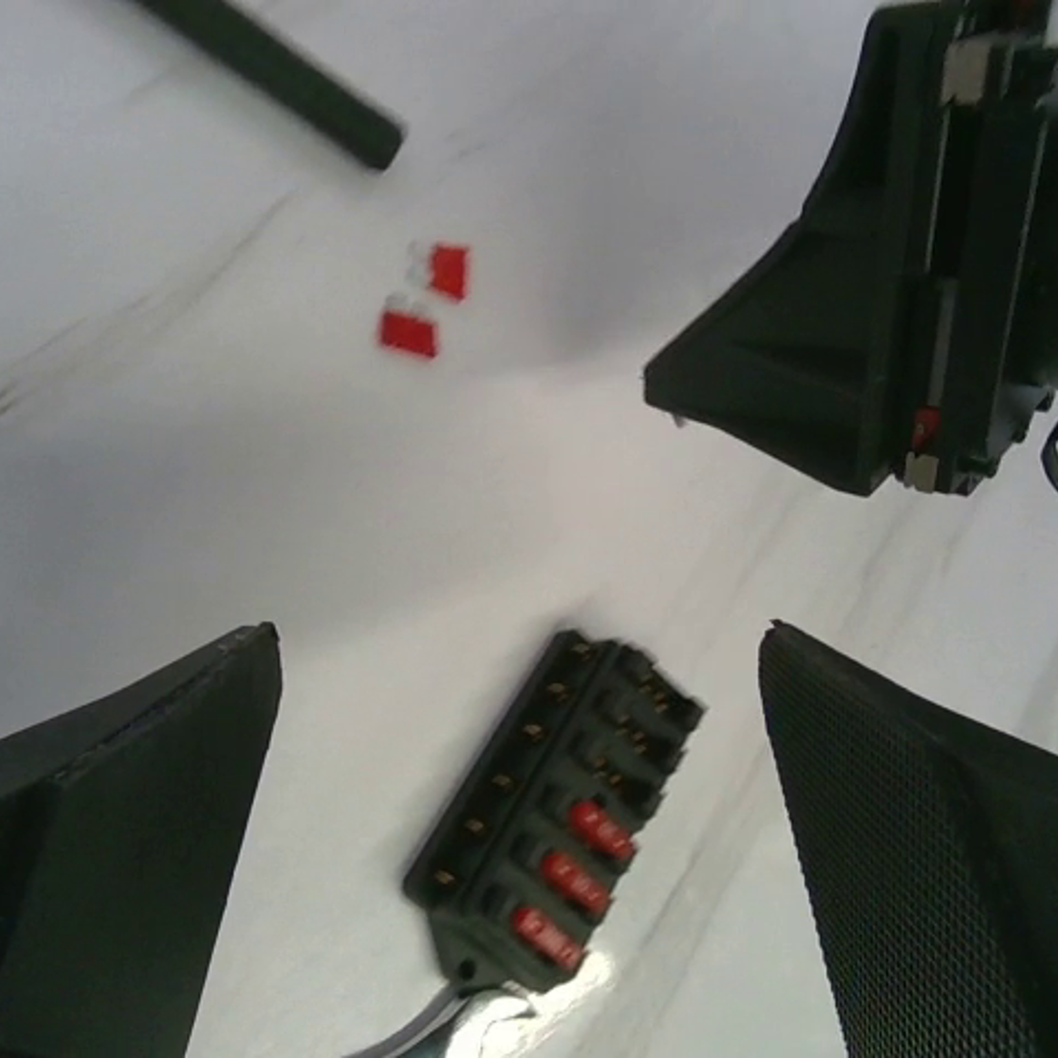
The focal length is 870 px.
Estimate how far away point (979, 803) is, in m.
0.078
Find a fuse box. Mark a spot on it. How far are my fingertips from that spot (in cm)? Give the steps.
Where the fingertips would meet: at (481, 636), depth: about 15.0 cm
Fuse box: at (554, 821), depth: about 22.9 cm
Forward = object depth - fingertip depth = 22.9 - 15.0 = 7.9 cm
Right of the fingertips: about 1.6 cm
Down from the fingertips: about 5.8 cm
Distance = sqrt(forward^2 + right^2 + down^2) = sqrt(7.9^2 + 1.6^2 + 5.8^2) = 9.9 cm
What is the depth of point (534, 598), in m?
0.276
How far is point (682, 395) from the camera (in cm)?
25.0
